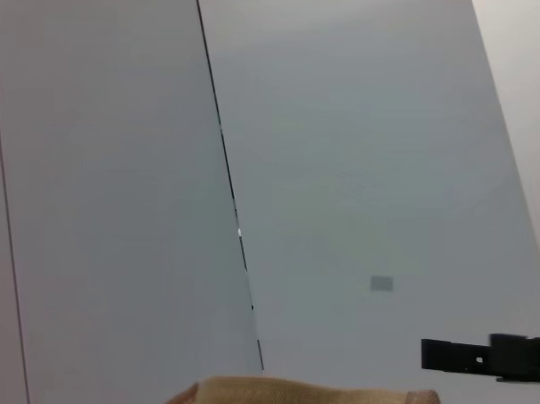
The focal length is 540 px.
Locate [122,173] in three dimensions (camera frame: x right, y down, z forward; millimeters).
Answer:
(-172, -33, 636)

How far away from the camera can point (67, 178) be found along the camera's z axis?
0.557 m

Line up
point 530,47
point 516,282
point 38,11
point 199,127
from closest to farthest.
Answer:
1. point 38,11
2. point 516,282
3. point 199,127
4. point 530,47

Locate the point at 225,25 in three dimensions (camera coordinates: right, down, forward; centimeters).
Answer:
(-7.3, -28.9, 89.4)

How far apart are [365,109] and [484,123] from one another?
0.529 ft

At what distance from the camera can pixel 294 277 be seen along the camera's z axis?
80.7 cm

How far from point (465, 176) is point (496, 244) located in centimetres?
9.8

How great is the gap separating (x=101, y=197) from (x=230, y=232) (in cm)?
26.6

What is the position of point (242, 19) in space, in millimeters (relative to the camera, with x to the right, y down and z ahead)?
(-45, -295, 883)

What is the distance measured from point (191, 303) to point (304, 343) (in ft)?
0.642

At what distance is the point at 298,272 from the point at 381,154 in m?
0.210

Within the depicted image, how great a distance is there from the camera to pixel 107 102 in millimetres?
642

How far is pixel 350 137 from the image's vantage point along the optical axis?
2.616ft

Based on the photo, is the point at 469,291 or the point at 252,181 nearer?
the point at 469,291

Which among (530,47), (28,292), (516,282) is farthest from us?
(530,47)

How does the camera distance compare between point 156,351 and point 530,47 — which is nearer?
point 156,351

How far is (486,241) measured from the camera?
71.7 cm

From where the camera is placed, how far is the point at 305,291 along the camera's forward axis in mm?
799

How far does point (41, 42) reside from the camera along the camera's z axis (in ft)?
1.863

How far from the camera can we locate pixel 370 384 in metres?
0.755

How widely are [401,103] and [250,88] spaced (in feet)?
0.782

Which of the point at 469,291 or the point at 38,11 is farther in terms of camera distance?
the point at 469,291

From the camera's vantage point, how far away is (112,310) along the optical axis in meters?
0.569
